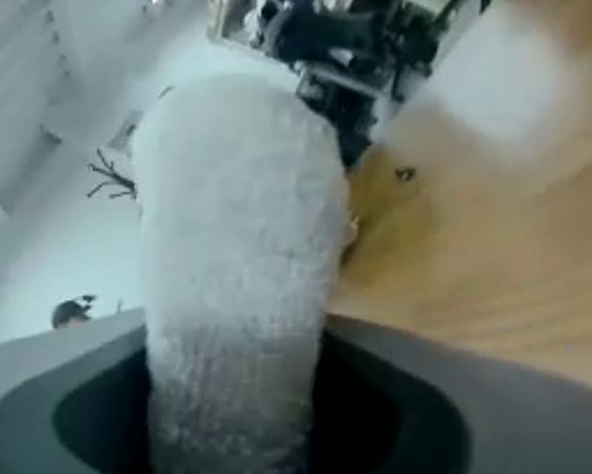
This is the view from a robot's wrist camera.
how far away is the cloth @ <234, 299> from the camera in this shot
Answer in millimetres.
It's roughly 75 mm from the lens.

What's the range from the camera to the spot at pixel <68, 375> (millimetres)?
Maybe 71 mm.

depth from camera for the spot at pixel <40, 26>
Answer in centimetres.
I'd estimate 199.2 cm.

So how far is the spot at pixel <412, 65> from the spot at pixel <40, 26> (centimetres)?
Looks like 299.0 cm.

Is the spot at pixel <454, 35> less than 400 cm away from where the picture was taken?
Yes

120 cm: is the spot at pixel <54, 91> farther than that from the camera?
Yes

